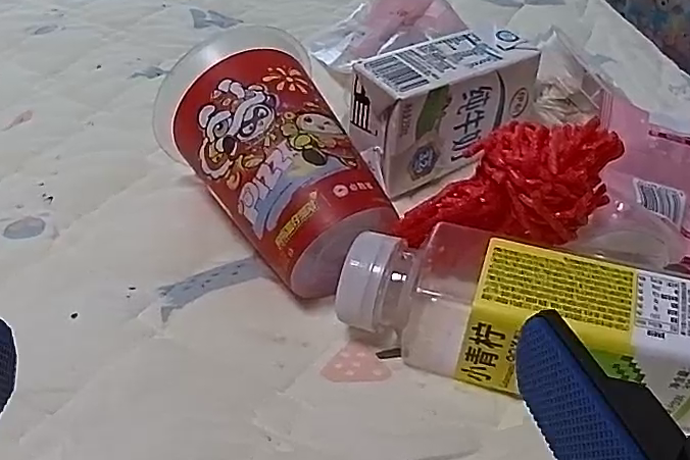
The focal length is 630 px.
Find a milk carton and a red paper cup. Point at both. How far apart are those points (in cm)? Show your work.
Milk carton: at (428, 99), depth ≈ 29.8 cm
Red paper cup: at (241, 108), depth ≈ 28.0 cm
Gap in the image plane ≈ 9.0 cm
Depth gap = 29.8 − 28.0 = 1.8 cm
Total distance = √(gap in the image plane² + depth gap²) = √(9.0² + 1.8²) = 9.2 cm
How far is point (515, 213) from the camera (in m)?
0.22
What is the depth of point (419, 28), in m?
0.40
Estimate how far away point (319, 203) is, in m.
0.25
